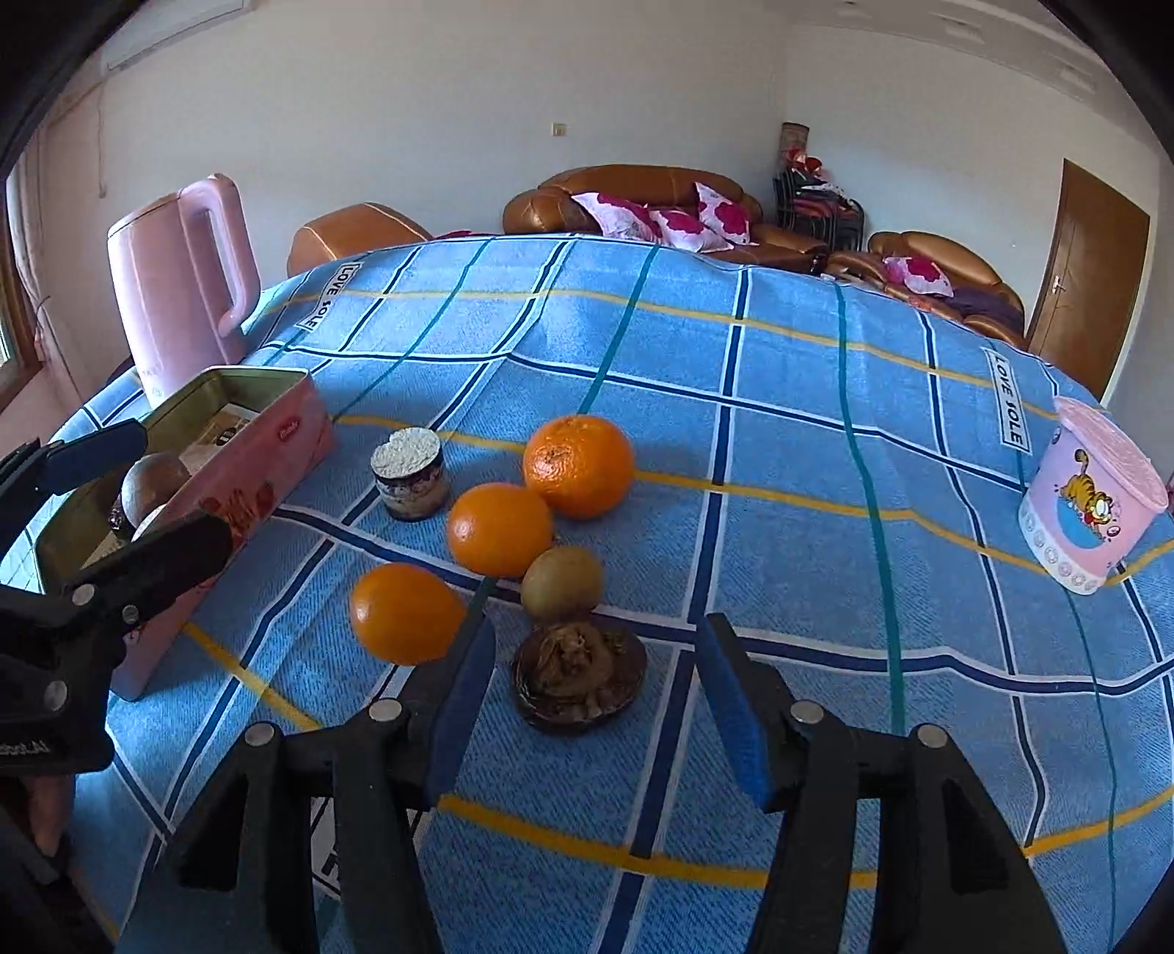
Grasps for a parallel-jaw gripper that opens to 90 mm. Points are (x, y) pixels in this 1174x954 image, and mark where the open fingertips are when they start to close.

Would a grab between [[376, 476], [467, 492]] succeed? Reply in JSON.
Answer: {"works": true}

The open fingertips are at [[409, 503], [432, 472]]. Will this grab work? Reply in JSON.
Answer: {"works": false, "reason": "too_narrow"}

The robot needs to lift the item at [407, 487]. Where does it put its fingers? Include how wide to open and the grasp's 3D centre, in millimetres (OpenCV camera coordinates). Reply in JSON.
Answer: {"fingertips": [[360, 509], [471, 465]], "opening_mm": 55, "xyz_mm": [-80, -8, 192]}

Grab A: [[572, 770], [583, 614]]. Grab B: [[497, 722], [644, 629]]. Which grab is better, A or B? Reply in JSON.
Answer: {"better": "B", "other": "blocked"}

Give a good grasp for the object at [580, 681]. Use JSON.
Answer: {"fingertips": [[467, 682], [691, 675]]}

